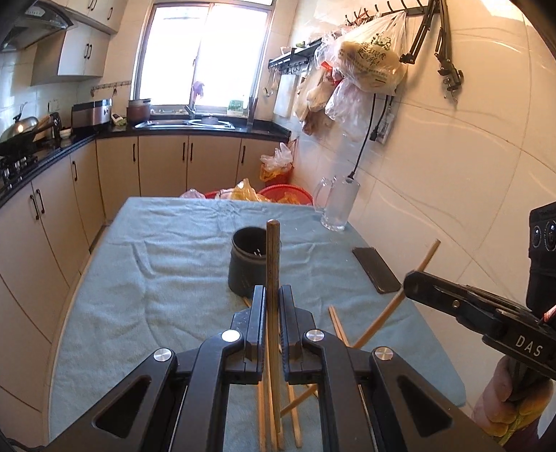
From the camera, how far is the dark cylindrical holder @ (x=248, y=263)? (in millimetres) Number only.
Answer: 331
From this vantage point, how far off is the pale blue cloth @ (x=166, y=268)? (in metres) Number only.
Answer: 0.382
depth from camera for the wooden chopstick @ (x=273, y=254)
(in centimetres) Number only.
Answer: 10.8
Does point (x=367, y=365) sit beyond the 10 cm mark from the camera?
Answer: no
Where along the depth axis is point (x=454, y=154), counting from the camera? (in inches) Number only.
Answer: 16.8
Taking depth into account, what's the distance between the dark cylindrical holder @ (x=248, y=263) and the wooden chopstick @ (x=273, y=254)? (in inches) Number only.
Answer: 9.1
